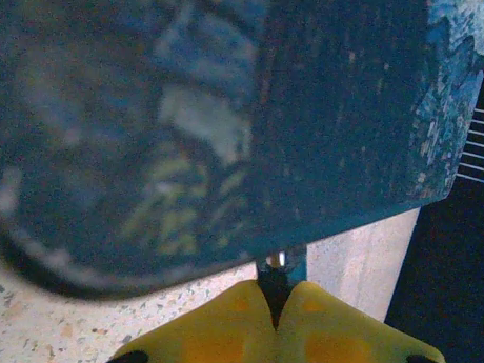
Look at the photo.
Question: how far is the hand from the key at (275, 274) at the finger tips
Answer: About 0.5in

